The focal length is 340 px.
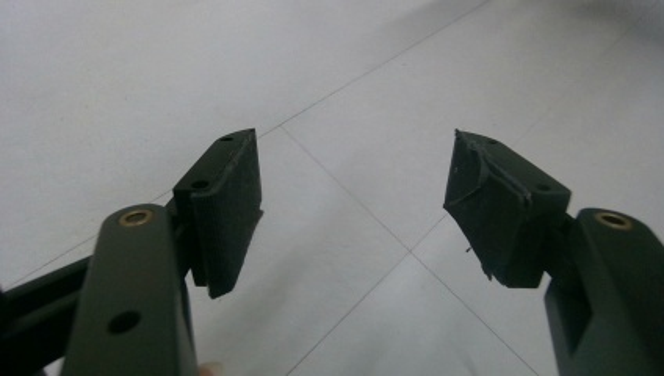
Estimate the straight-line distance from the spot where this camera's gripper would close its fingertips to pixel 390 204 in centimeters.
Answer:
6.2

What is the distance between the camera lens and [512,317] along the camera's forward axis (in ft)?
0.469

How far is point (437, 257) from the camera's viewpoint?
0.153 meters

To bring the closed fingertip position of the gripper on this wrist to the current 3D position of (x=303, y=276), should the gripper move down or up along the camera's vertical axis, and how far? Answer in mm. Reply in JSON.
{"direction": "down", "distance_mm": 41}

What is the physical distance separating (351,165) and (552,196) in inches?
4.25

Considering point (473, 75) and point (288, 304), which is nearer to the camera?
point (288, 304)

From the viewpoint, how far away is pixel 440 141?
188 mm

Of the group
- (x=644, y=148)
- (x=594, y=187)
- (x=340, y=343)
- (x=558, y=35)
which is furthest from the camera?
(x=558, y=35)

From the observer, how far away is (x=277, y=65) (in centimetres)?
20.5

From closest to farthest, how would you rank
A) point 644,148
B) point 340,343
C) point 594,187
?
1. point 340,343
2. point 594,187
3. point 644,148

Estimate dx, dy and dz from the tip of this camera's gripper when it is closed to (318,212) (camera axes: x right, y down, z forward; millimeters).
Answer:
(-11, 16, 50)

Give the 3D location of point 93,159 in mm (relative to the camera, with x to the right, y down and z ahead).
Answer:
(-112, -14, 158)

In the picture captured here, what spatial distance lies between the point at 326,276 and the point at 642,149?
0.208 m

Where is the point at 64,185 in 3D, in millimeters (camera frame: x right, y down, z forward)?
(-119, -1, 150)

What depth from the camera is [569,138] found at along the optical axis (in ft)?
0.658

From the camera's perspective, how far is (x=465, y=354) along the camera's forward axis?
13.3 centimetres

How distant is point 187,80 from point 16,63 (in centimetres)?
8.9

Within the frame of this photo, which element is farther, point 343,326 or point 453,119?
point 453,119

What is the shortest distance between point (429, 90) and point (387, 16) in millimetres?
74

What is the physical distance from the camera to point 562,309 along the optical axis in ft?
0.221

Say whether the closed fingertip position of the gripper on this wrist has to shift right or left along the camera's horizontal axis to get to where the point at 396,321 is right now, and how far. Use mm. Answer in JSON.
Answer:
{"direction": "right", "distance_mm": 21}

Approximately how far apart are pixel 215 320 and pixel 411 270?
0.083 metres

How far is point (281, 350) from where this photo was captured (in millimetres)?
127

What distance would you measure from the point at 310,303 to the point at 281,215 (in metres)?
0.041

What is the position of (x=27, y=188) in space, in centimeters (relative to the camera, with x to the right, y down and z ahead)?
(-13.3, 0.0, 14.7)

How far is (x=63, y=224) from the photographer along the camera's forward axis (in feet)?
0.463

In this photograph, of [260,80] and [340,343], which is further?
[260,80]
